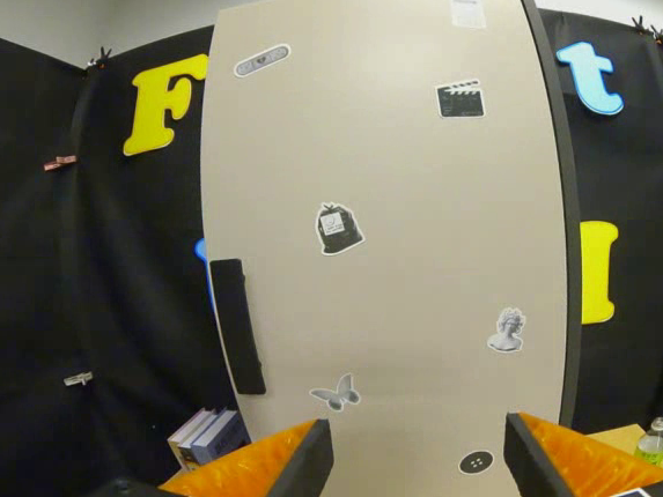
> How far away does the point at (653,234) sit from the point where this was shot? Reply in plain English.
69.7 cm from the camera.
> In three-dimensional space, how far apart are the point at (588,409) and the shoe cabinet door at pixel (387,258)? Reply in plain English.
They're about 87.9 cm apart.
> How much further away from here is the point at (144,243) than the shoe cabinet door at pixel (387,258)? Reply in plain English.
About 51.9 cm.
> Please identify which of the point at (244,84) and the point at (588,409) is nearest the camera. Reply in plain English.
It's the point at (244,84).
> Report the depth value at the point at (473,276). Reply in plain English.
Maybe 34.3 cm.
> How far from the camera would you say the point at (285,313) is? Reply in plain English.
It's 36.7 cm away.
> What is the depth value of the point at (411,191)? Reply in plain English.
Roughly 34.8 cm from the viewpoint.
